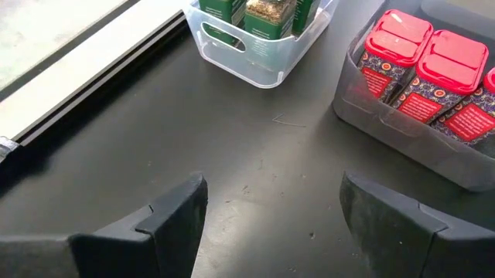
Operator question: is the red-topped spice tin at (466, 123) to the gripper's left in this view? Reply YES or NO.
NO
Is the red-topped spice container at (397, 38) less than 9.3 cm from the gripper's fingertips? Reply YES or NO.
NO
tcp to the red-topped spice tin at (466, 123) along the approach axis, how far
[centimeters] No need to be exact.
~13 cm
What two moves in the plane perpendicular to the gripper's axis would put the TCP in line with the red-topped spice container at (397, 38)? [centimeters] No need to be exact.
right 12 cm, then up 7 cm
